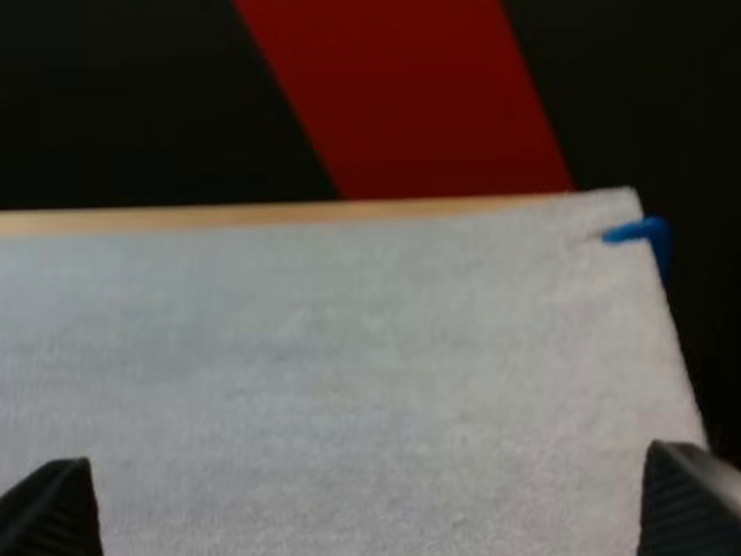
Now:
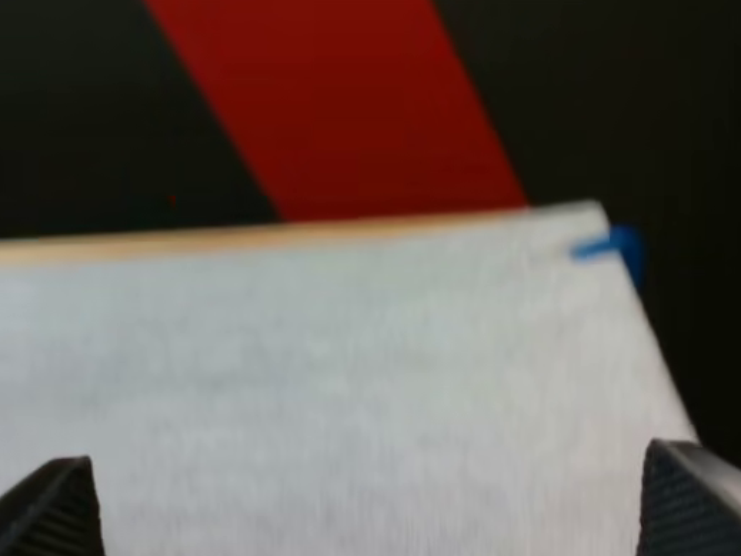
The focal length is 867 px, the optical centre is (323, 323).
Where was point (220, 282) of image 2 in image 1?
[283, 254]
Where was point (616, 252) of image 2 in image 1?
[645, 238]
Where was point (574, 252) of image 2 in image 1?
[607, 237]
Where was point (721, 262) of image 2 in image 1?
out of view
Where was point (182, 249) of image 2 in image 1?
[247, 221]
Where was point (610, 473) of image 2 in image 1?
[622, 446]
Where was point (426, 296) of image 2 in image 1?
[469, 276]
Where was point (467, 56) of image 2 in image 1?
[518, 33]
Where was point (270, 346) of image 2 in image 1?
[328, 317]
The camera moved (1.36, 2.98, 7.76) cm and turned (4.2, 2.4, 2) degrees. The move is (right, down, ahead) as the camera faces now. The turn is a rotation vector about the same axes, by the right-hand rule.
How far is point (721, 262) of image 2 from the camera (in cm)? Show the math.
In image 1: out of view, so can't triangulate
Depth by eye ≈ 113.5 cm
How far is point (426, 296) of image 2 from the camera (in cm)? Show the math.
In image 1: (469, 276)
Lens distortion: small
Corrected for the turn = (469, 276) rotated by (-4.2, -2.4, -2) degrees = (431, 335)
Parallax in y = 335 - 296 = 39 px
Pixels from centre = 335 - 323 = 12 px
Depth = (focal length · move down - pixels from centre · move ahead) / parallax = (867 · 2.98 - 12 · 7.76) / 39 = (2583.66 - 93.12) / 39 = 2490.54 / 39 = 63.9 cm
